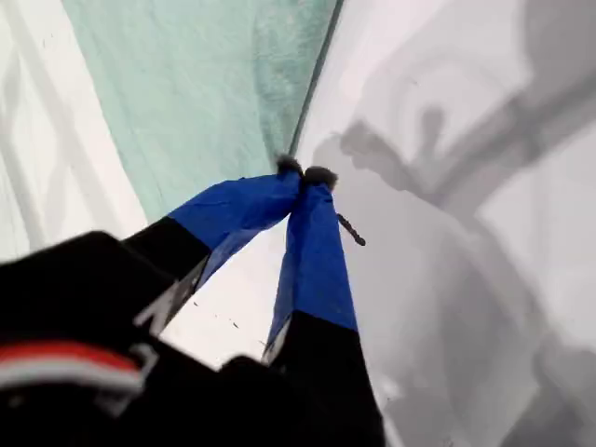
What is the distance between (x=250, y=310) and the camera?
0.699 feet

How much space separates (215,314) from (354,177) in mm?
114

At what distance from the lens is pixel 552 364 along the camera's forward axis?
0.127m

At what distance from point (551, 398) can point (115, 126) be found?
0.766ft

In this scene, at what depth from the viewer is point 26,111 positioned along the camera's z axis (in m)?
0.337

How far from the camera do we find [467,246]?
0.137 m

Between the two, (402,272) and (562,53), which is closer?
(562,53)

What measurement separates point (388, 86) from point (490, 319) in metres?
0.077

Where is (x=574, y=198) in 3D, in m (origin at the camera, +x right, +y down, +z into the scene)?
(0.069, -0.006, 0.115)

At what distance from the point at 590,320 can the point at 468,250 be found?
0.114 ft

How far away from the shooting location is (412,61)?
13.5 centimetres

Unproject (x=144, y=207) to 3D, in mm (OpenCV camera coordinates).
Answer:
(-82, -9, 251)

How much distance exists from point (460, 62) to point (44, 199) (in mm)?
328

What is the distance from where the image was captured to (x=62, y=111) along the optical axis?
29.5cm

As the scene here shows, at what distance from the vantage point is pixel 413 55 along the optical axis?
13.5 centimetres

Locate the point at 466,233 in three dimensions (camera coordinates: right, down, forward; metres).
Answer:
(0.051, 0.003, 0.136)

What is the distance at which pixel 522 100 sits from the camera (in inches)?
4.64

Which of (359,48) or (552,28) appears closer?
(552,28)

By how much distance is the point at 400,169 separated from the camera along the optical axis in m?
0.146

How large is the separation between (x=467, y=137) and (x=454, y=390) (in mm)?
82
